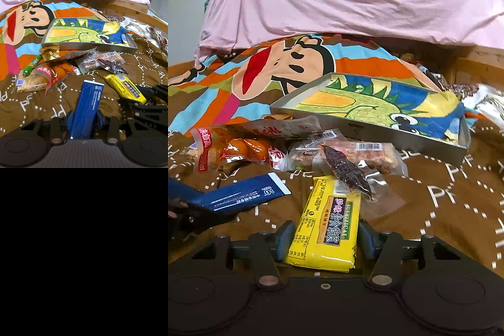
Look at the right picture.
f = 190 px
Which is at less depth: the yellow packet at (x=328, y=227) or the orange-and-red bag at (x=238, y=152)? -> It's the yellow packet.
Relative to the camera, is the surface at (x=422, y=187) nearer than the pink sheet at (x=349, y=18)? -> yep
Report the depth value at the surface at (x=401, y=247). No need to be exact. -> It's about 8 centimetres away.
Is the surface at (x=301, y=33) nearer the camera than the surface at (x=199, y=192), or is it the reverse? -> The surface at (x=199, y=192) is closer.
closer to camera: the surface at (x=433, y=121) or the surface at (x=275, y=152)? -> The surface at (x=275, y=152), by the look of it.
How far is the surface at (x=476, y=173) from me, looking through this camera? No need to be exact. -> About 20 centimetres from the camera.
